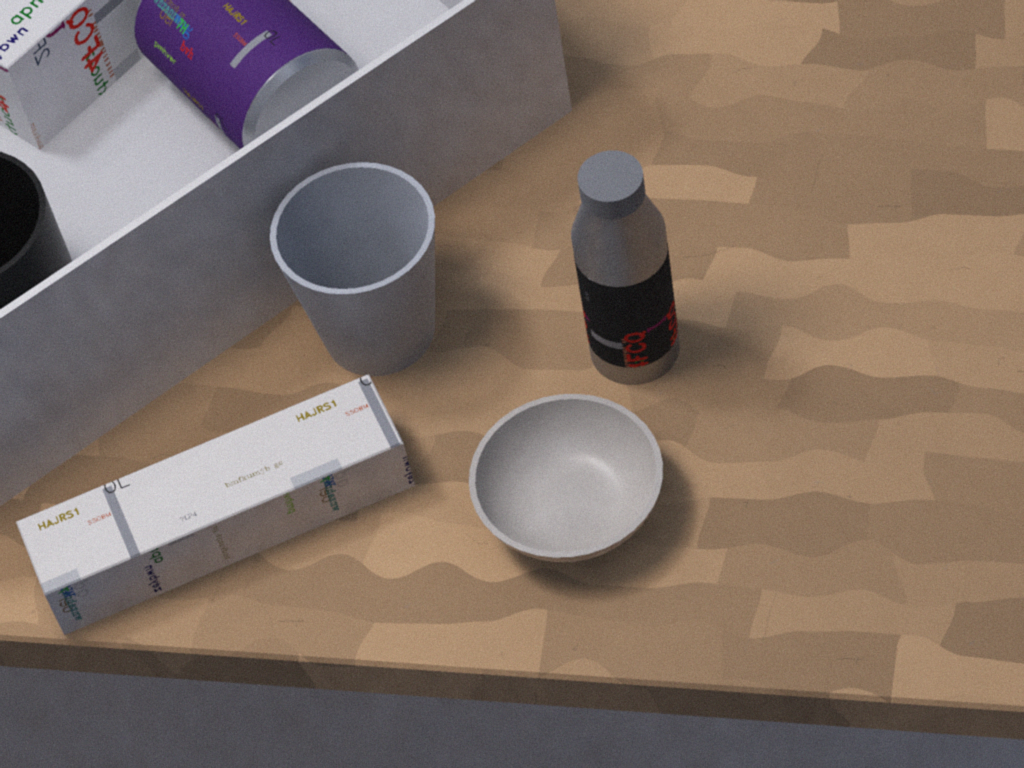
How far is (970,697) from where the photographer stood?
1.26 meters

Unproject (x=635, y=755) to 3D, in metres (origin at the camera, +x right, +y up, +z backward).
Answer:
(0.098, -0.296, -2.250)

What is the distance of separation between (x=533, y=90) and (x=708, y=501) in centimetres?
25.1

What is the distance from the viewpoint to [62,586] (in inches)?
51.47

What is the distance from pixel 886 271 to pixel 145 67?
42.4cm

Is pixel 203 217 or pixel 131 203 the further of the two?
pixel 131 203

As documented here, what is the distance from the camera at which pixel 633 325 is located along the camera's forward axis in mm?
1341

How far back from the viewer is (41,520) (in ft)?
4.36

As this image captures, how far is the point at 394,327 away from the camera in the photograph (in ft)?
4.48

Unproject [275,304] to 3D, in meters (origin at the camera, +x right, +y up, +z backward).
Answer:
(-0.119, 0.040, -1.426)

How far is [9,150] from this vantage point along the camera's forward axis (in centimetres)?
151.4

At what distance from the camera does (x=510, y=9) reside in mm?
1399

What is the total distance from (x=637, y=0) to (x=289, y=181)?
258 millimetres

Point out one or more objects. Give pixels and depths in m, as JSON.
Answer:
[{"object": "cup", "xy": [356, 249], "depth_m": 1.410}, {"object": "can", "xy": [241, 59], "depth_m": 1.435}]

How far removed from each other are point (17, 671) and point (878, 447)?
1.20m

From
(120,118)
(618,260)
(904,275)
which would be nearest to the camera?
(618,260)

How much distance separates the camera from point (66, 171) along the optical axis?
150.0 cm

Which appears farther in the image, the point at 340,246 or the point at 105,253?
the point at 340,246
